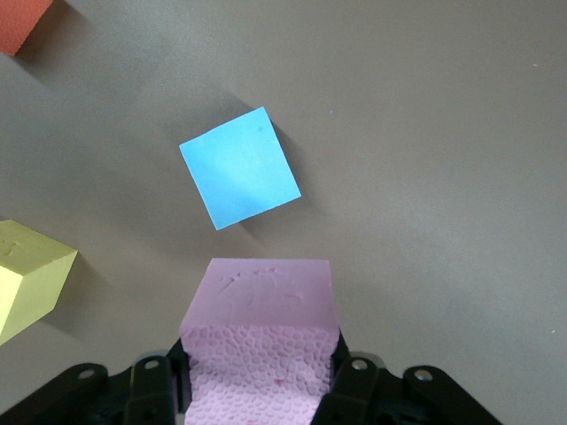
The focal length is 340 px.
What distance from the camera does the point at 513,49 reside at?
0.26m

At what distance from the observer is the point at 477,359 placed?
11.97 inches

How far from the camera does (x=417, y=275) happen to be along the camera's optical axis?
0.29 m

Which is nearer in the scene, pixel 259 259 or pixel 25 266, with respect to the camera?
pixel 259 259

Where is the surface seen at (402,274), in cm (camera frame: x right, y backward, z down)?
(9.9, -29.1, 5.0)

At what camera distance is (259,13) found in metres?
0.26

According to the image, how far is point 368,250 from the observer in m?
0.29

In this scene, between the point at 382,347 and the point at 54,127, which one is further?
the point at 382,347

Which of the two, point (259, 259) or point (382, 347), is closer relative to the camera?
point (259, 259)

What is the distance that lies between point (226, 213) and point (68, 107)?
0.16 metres

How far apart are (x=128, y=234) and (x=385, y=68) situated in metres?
0.24

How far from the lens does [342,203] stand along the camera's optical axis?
0.919ft

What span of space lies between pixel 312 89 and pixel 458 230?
16.6 cm

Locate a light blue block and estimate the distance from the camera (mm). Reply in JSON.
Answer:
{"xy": [238, 180], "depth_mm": 220}

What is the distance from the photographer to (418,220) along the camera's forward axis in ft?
0.93

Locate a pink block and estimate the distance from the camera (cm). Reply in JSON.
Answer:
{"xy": [257, 346], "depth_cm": 12.5}

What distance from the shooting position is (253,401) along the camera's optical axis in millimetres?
130

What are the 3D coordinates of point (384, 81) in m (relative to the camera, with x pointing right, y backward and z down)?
(0.075, -0.263, -0.104)

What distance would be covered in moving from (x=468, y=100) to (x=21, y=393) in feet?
1.51
